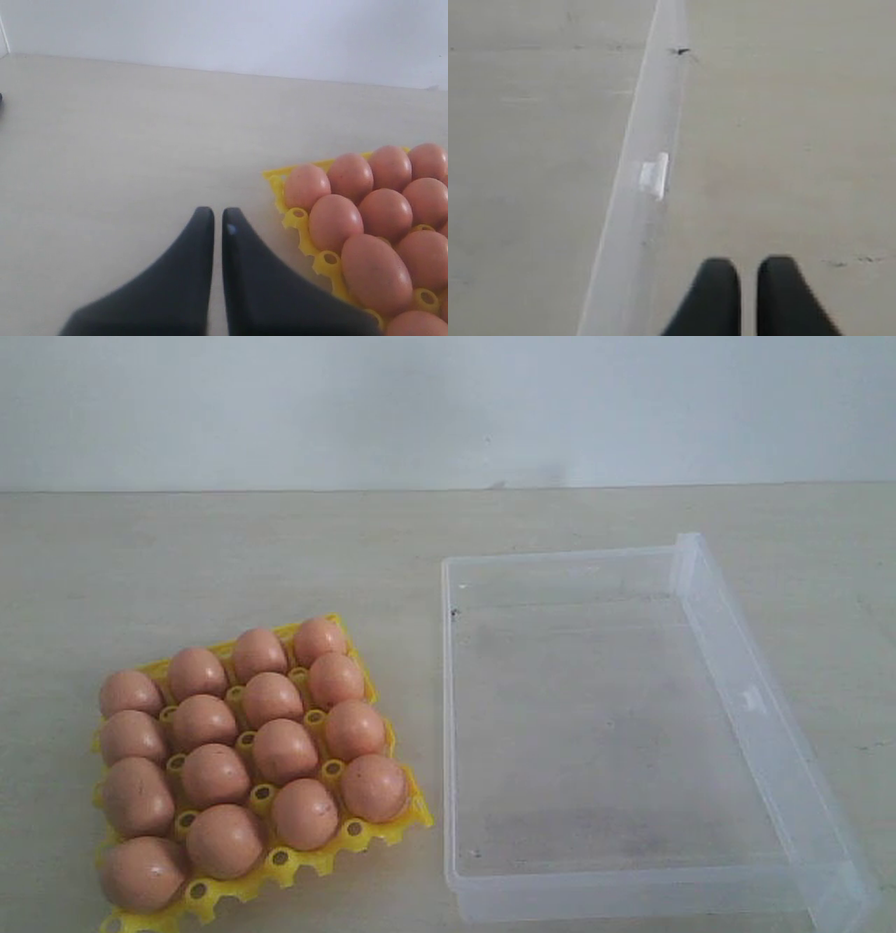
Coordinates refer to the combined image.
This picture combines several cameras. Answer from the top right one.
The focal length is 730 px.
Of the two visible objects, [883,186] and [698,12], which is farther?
[698,12]

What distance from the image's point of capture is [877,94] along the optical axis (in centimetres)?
44.1

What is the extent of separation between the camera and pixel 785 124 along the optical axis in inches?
16.63

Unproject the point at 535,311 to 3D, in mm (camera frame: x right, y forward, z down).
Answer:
(-57, 326, 60)

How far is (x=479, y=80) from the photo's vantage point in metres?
0.462

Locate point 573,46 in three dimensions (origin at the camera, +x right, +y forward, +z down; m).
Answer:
(-0.064, 0.489, -0.080)

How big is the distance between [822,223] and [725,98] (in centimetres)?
11.9

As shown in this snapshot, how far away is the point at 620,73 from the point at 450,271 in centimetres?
17.0

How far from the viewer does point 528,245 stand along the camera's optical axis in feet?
1.167

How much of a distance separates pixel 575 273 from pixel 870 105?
0.205m

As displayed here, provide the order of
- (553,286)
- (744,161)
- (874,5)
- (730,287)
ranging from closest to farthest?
(730,287) → (553,286) → (744,161) → (874,5)

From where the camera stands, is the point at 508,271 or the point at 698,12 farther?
the point at 698,12

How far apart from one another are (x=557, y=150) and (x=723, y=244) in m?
0.114

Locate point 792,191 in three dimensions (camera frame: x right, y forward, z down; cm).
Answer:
(6.2, 37.7, 1.2)

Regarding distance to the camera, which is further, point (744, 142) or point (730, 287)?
point (744, 142)

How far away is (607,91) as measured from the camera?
0.449m

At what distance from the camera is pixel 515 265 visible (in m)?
0.347

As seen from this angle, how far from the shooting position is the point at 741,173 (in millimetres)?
390

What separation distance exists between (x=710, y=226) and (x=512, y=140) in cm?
12.8

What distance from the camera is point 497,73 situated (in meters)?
0.469

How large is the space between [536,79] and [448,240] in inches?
5.29

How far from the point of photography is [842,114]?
1.399 ft

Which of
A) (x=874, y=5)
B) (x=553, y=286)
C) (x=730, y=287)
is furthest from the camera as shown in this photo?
(x=874, y=5)
